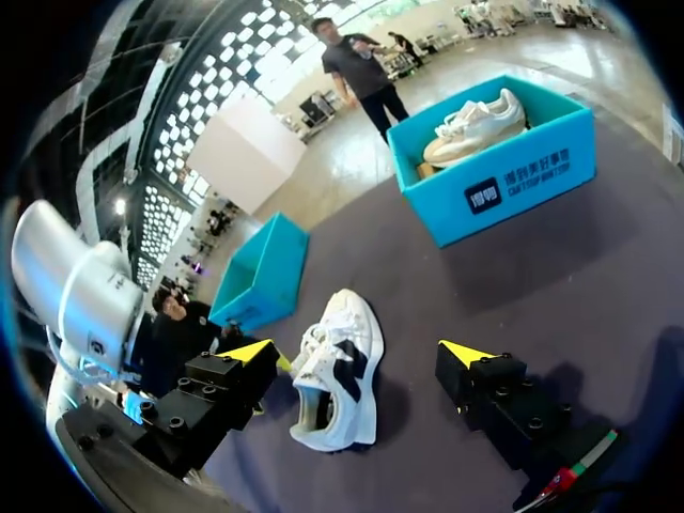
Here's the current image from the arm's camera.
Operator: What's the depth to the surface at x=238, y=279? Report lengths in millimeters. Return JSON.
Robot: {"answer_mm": 851}
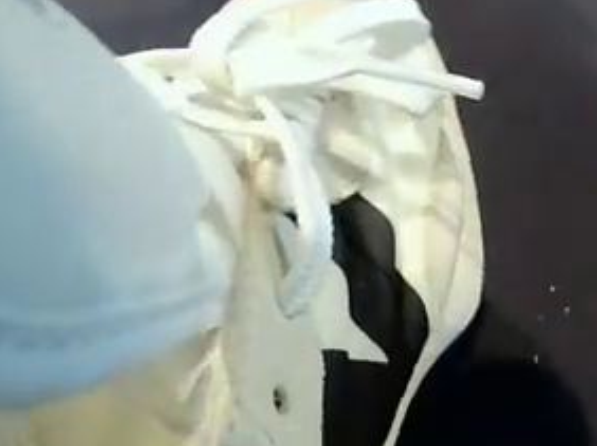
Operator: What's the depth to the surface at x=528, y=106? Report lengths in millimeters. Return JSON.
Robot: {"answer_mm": 208}
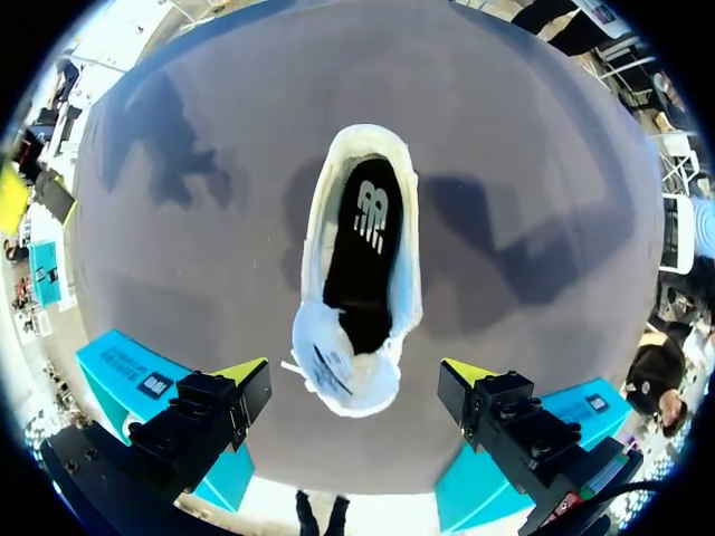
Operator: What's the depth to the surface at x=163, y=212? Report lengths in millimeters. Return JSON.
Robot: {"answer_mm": 247}
